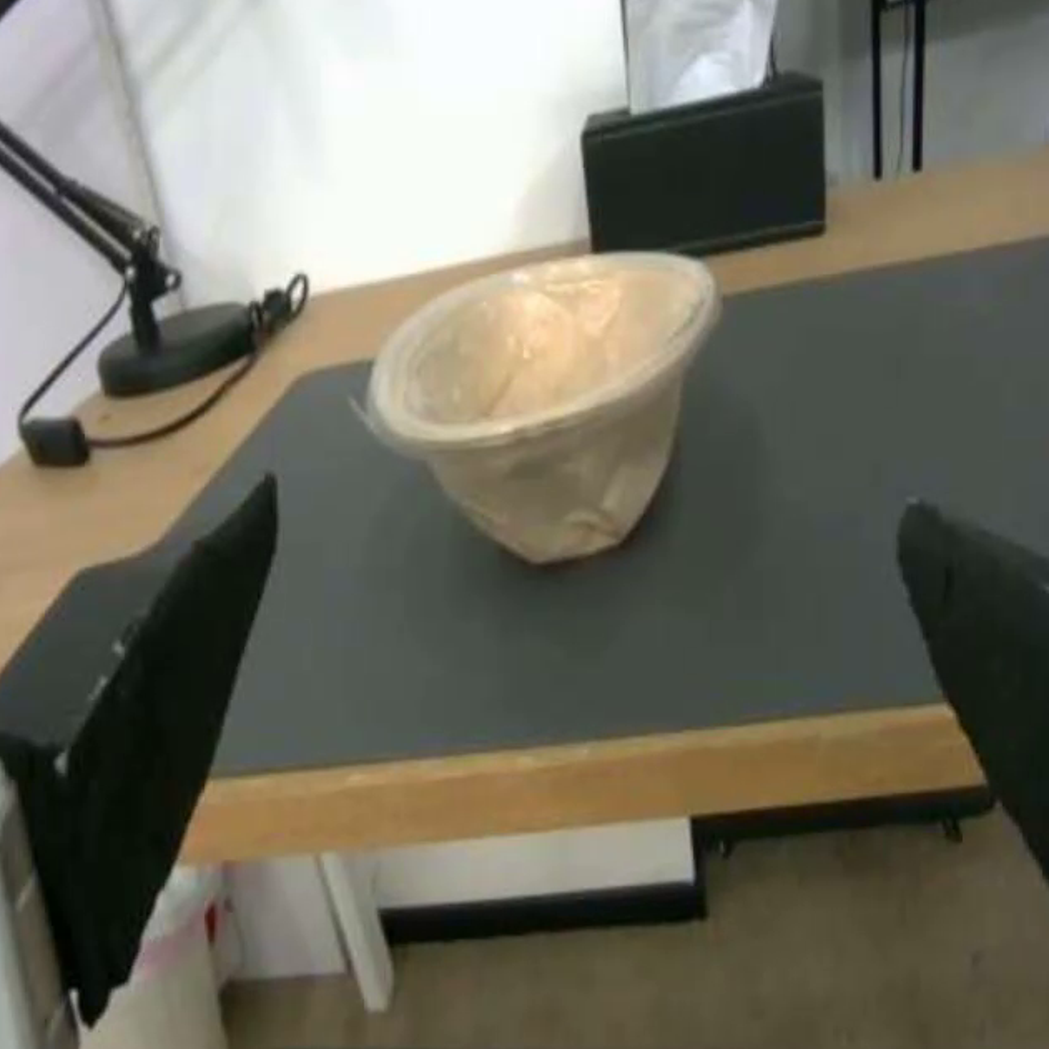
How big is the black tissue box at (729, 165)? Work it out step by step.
Real size ≈ 19.5 cm
Edge pixels: (586, 187), (823, 152)
Size in pixels = √((823 - 586)² + (187 - 152)²) = 240 px
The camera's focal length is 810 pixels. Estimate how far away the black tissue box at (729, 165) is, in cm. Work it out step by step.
Depth = focal length × real size / size in pixels = 810 × 19.5 / 240 = 65.8 cm
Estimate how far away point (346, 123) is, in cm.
83.8
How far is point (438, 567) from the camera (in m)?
0.376
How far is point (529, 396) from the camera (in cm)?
41.4
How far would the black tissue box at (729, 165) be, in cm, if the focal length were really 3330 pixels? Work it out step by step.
Depth = focal length × real size / size in pixels = 3330 × 19.5 / 240 = 270.6 cm
